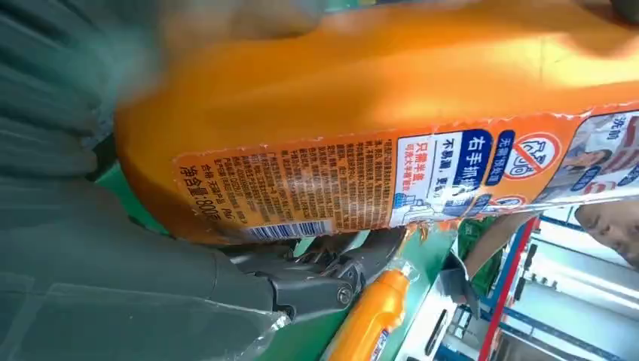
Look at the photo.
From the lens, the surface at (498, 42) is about 9 cm away.
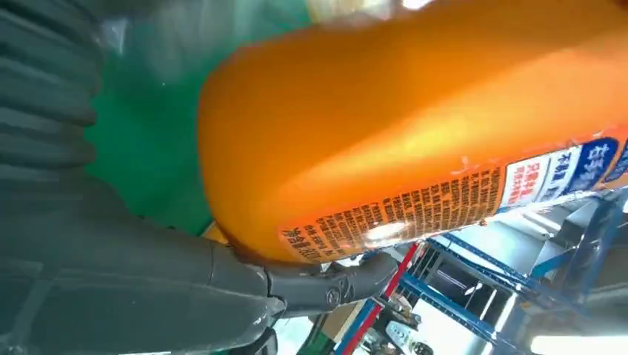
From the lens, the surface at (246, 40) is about 32 cm away.
